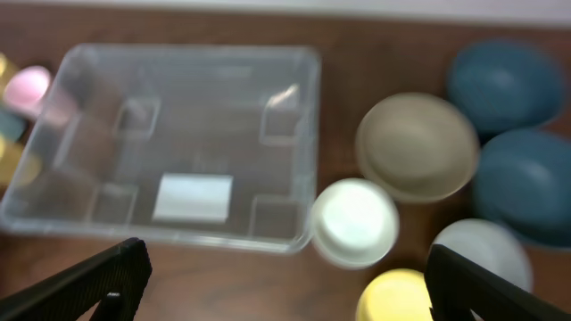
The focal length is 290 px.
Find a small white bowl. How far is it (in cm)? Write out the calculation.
Position in the image: (353, 209)
Edges: (354, 178), (354, 268)
Size in pixels = 268 - 178 = 90 px
Physical size ~ 12.8 cm
Depth = focal length * physical size / size in pixels = 290 * 12.8 / 90 = 41.2 cm
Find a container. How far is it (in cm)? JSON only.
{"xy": [179, 157], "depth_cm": 51.2}
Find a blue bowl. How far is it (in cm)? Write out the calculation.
Position in the image: (522, 178)
Edges: (521, 130), (521, 237)
Size in pixels = 237 - 130 = 107 px
Physical size ~ 15.8 cm
Depth = focal length * physical size / size in pixels = 290 * 15.8 / 107 = 42.8 cm
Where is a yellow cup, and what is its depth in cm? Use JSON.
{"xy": [395, 298], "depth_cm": 40.7}
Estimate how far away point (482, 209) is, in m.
0.42
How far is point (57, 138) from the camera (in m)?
0.41
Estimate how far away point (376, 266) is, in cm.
42.7
